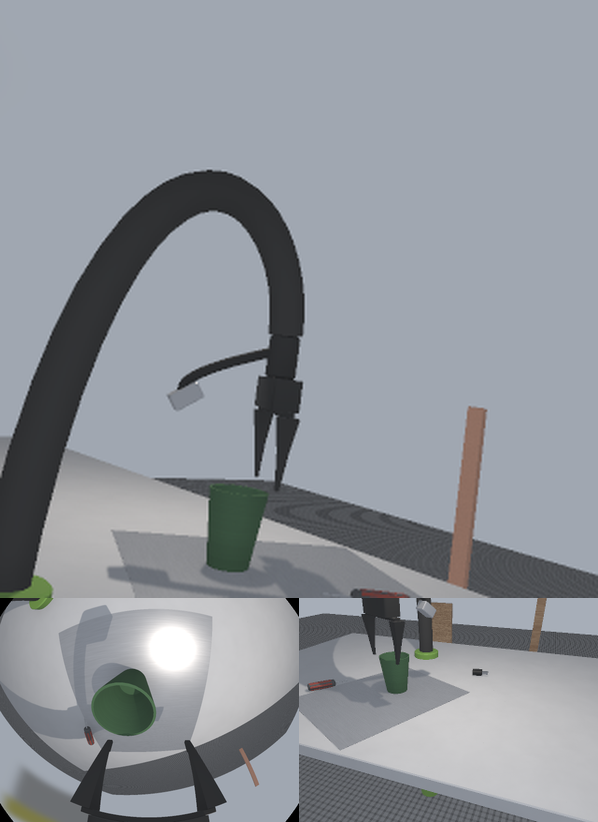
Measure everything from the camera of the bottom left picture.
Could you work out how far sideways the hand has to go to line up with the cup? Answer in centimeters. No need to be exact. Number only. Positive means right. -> -4
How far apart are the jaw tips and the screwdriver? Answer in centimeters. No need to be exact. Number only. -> 20
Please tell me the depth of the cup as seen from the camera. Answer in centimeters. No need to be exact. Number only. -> 19
